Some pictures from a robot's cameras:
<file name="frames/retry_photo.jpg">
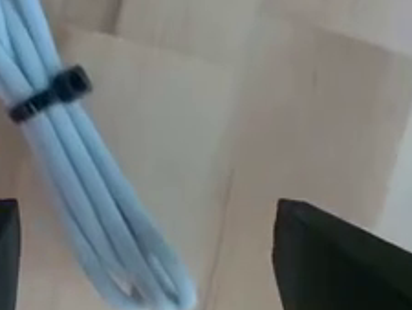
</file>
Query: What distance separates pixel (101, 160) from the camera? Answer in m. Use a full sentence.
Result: Relative to the camera, pixel (101, 160) sits at a depth of 0.125 m.
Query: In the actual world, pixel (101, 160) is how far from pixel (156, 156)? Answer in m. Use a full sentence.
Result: The distance from pixel (101, 160) to pixel (156, 156) is 0.018 m.
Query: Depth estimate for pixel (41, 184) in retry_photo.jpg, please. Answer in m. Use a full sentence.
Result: Pixel (41, 184) in retry_photo.jpg has a depth from the camera of 0.133 m.
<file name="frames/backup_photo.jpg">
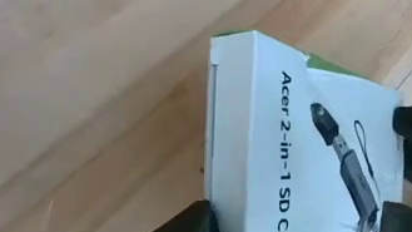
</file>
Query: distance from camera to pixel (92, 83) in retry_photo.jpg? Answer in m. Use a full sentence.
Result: The scene depth at pixel (92, 83) in retry_photo.jpg is 0.133 m.
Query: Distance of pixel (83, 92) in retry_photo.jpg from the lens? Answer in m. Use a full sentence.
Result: The camera's distance to pixel (83, 92) in retry_photo.jpg comes out to 0.123 m.
